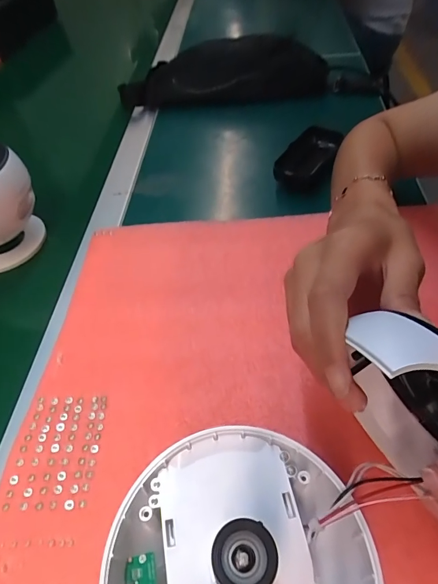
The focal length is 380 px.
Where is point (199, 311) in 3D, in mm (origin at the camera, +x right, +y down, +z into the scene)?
(-17, 18, 336)

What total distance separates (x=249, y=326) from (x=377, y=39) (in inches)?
42.61

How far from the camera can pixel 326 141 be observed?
1.564 feet

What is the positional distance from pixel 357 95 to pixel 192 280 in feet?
1.391

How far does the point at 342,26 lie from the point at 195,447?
1074 mm

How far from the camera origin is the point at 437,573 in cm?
20.7

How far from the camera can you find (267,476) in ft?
0.636

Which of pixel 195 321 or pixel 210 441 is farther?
pixel 195 321

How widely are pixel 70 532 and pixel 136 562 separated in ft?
0.285

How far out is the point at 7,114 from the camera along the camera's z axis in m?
1.059

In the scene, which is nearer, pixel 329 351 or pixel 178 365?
pixel 329 351

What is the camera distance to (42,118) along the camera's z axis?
113.8 cm

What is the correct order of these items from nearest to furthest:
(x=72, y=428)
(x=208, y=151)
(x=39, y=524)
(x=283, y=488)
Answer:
1. (x=283, y=488)
2. (x=39, y=524)
3. (x=72, y=428)
4. (x=208, y=151)

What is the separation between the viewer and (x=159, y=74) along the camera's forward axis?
0.583 metres

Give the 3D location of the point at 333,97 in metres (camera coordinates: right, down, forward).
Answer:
(0.170, -0.289, 0.560)

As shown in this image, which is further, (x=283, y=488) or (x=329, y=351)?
(x=283, y=488)

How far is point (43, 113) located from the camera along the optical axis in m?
1.117

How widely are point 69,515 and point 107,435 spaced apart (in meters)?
0.054

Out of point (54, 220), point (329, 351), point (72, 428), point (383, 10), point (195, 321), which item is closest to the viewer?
point (329, 351)

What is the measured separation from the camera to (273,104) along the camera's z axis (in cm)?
58.1

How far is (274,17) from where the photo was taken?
0.943m

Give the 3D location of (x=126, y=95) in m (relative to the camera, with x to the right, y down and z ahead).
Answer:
(-0.143, -0.305, 0.587)

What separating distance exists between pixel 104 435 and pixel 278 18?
1062 millimetres
